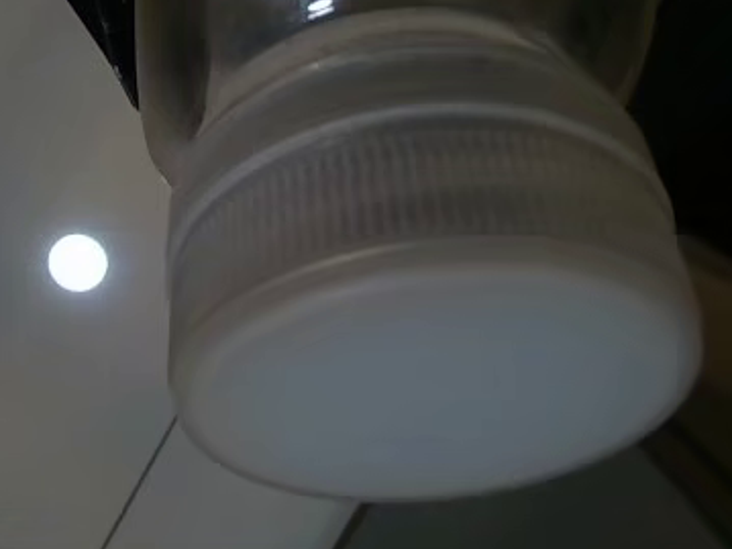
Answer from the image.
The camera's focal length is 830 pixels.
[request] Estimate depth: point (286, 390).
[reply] 2.7 inches
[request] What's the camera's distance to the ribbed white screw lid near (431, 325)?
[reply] 2.5 inches
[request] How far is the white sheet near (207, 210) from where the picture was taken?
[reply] Can't see any white sheet
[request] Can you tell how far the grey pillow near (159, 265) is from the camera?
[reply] Not visible
